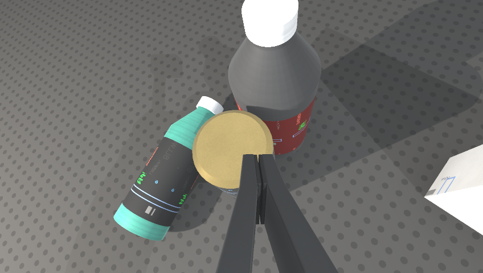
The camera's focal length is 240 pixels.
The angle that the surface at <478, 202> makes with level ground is 90°.
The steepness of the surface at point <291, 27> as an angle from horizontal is 90°.
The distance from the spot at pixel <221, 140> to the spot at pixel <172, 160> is 4.2 in.
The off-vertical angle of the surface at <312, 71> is 31°.
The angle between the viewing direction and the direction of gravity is 23°.
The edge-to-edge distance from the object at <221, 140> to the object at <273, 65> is 0.3 in.
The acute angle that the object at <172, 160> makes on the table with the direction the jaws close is 62°.
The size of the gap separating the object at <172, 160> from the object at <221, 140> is 1.1 in.
